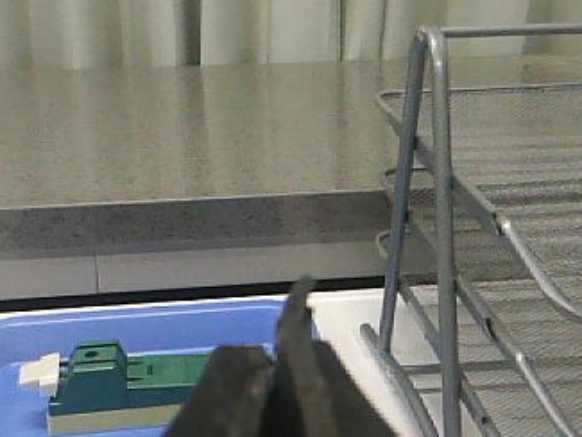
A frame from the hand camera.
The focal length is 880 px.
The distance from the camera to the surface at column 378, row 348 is 0.67 meters.
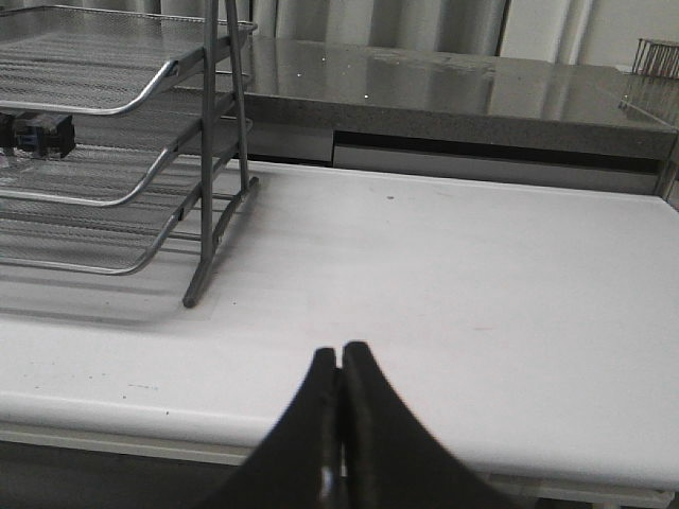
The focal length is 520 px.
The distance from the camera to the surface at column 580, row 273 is 0.53 meters.
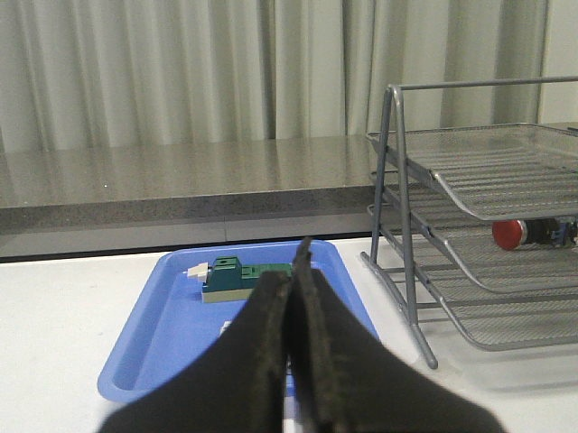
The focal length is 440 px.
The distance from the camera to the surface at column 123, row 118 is 1.28 meters.
